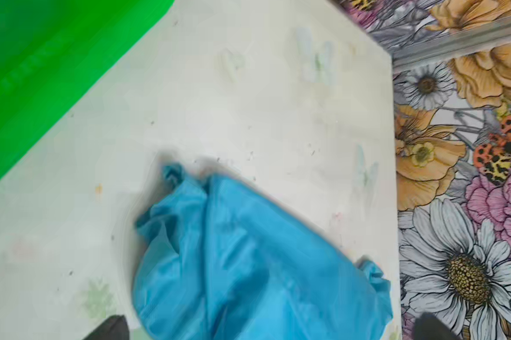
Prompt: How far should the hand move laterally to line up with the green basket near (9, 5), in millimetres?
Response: left: 170

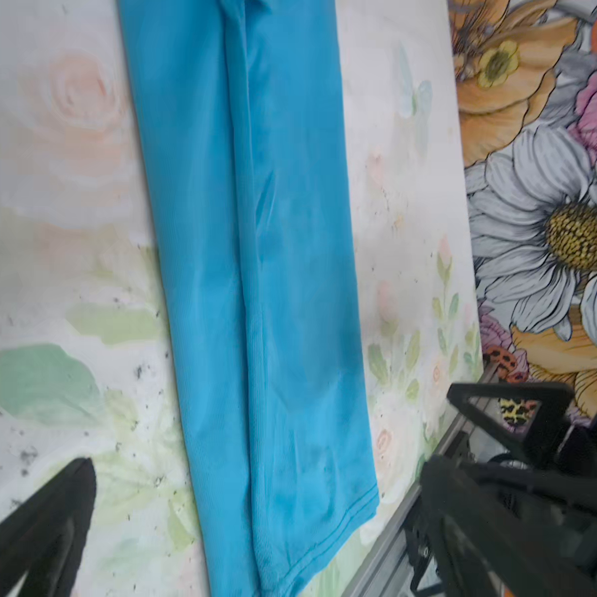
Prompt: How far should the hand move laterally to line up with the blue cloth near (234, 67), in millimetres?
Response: left: 13

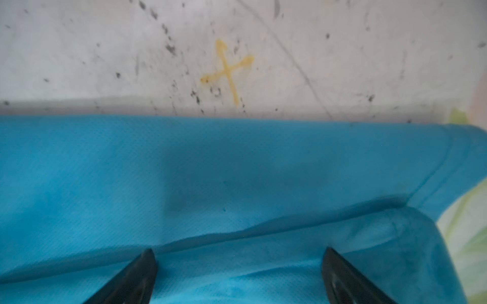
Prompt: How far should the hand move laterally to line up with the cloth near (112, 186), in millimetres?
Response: left: 64

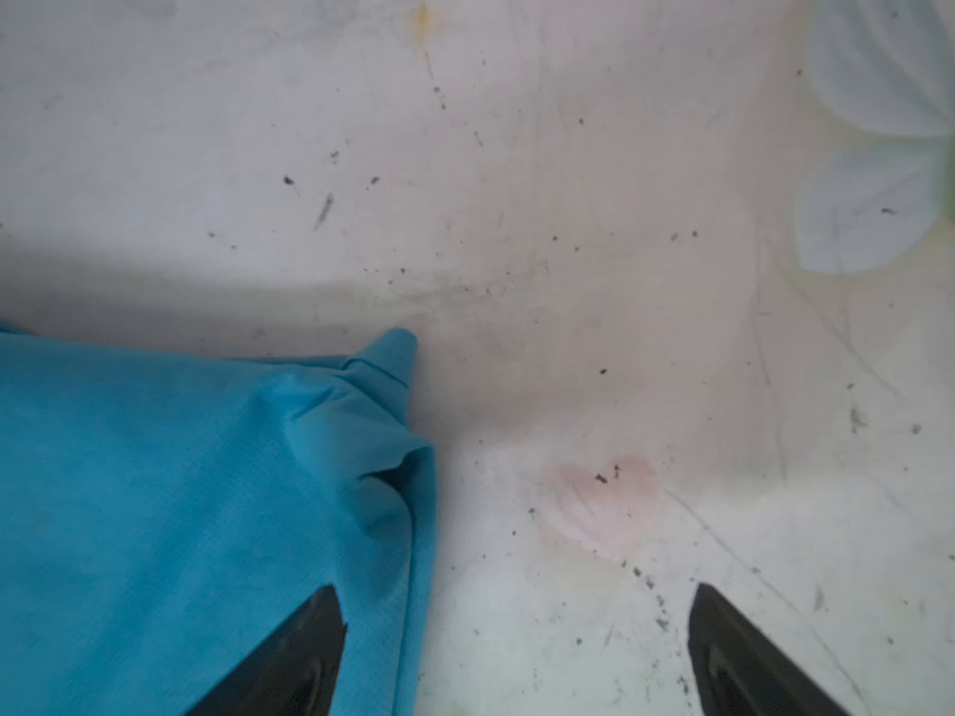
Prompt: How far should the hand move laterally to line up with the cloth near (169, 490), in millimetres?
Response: left: 89

